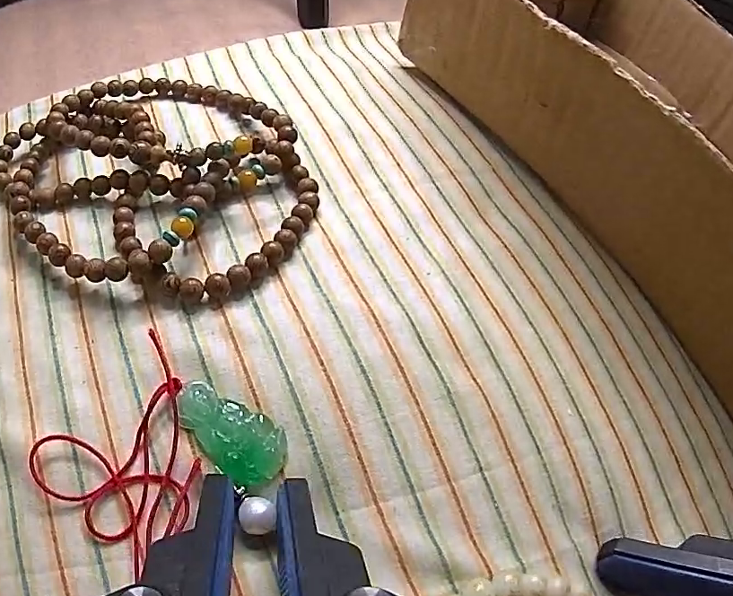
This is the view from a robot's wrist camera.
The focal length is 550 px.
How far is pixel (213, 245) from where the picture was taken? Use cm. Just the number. 15.6
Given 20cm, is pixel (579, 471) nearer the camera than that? Yep.
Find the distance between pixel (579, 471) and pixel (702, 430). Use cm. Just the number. 5.6
